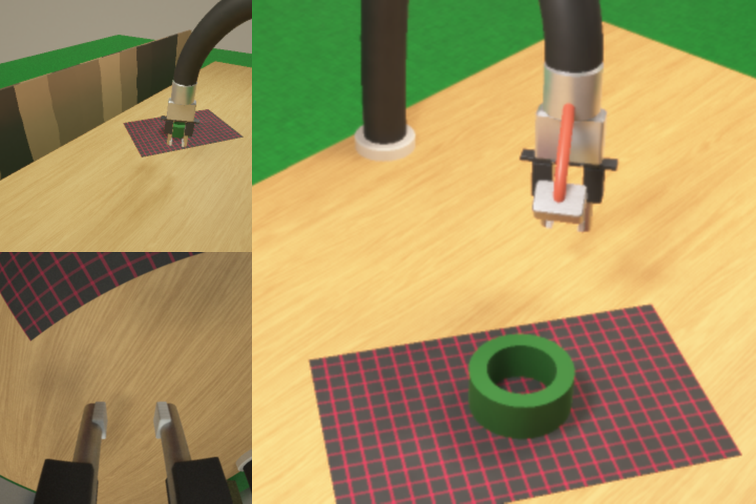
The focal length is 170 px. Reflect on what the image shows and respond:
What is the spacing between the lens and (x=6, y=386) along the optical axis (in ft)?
0.697

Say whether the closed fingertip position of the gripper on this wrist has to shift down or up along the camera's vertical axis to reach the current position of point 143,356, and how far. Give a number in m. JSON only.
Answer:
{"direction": "up", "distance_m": 0.046}

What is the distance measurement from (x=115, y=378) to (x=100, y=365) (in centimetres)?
2.4

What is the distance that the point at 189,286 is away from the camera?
14.0cm

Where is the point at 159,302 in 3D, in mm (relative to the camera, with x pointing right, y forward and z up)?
(32, 151, 73)

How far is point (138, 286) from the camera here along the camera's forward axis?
14.3 centimetres

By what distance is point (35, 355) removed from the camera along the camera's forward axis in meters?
0.185

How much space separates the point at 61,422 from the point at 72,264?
21.8 centimetres

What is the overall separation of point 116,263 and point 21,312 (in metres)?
0.114

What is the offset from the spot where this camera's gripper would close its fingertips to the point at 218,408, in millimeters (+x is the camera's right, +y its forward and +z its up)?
(134, 112, -23)

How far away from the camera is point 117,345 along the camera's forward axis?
0.177 metres

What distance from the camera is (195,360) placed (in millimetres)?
184

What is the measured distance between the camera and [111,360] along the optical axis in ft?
0.614

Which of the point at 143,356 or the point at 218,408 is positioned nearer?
the point at 143,356

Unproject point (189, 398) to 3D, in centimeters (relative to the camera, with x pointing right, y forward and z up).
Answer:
(8.4, 21.5, -2.7)

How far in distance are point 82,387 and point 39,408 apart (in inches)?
3.46

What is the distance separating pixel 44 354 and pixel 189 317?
16.5 cm

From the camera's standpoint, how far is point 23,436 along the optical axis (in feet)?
0.919

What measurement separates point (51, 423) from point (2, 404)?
0.094 m

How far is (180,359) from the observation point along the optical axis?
0.603 ft

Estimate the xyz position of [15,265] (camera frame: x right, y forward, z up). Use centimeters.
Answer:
(-11.6, 12.5, 11.8)
